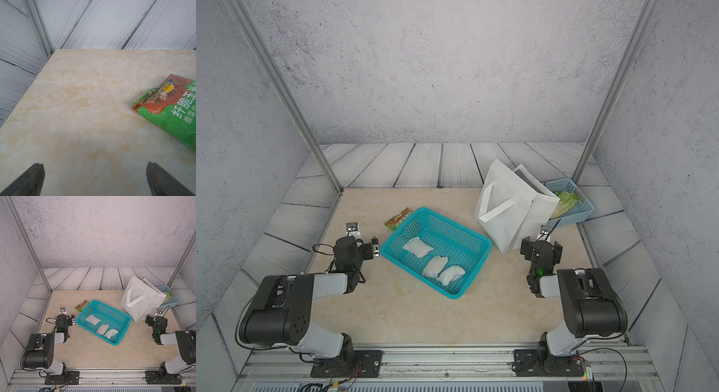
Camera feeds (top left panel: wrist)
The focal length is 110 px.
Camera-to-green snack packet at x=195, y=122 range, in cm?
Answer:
Approximately 15.3 centimetres
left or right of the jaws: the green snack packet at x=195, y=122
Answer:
Right
